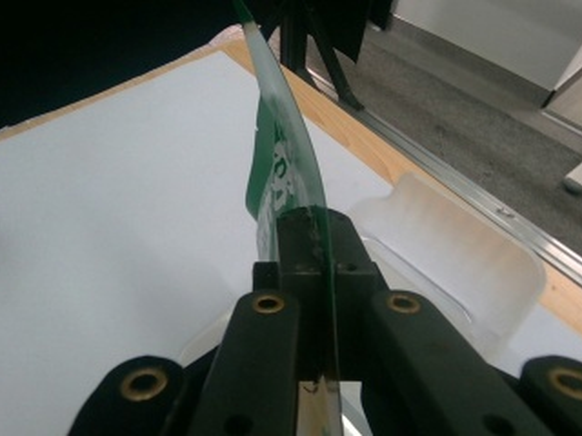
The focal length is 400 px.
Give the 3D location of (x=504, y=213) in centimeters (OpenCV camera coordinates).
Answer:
(64.5, -1.4, 121.7)

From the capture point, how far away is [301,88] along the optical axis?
1.818 feet

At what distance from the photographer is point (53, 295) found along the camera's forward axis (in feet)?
1.124

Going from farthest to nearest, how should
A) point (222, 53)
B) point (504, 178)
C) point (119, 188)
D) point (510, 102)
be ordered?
point (510, 102) → point (504, 178) → point (222, 53) → point (119, 188)

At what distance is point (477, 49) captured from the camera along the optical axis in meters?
1.567

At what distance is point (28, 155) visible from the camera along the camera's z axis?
43.8 cm

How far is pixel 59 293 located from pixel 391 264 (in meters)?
0.300

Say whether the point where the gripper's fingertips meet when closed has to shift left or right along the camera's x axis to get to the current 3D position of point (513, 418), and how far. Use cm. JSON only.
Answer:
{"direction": "right", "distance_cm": 2.2}

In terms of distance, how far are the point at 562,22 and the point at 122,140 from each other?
1.484 meters

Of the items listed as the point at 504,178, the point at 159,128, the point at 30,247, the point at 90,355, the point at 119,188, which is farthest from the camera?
the point at 504,178

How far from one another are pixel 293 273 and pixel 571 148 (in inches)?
64.87

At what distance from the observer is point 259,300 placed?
7.2 centimetres

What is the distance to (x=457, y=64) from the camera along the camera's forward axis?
65.04 inches

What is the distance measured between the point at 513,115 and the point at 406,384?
168.4cm

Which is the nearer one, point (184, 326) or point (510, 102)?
point (184, 326)

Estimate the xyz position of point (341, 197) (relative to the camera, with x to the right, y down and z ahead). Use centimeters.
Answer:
(5.2, -2.2, 41.6)

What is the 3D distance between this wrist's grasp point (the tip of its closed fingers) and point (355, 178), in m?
0.330

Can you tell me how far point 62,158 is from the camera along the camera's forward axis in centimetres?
43.6

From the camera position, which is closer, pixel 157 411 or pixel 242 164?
pixel 157 411

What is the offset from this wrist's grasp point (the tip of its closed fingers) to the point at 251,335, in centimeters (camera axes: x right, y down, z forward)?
(-1.1, 1.2, -5.0)

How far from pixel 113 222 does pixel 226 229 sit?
114 millimetres

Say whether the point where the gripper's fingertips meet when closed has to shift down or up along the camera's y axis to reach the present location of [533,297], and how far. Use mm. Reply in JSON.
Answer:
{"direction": "down", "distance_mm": 44}

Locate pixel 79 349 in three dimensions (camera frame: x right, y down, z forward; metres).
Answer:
(-0.174, 0.108, 0.316)

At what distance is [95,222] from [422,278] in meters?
0.319

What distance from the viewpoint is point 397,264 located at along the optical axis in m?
0.363

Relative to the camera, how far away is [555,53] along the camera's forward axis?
1383 mm

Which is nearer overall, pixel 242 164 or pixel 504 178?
pixel 242 164
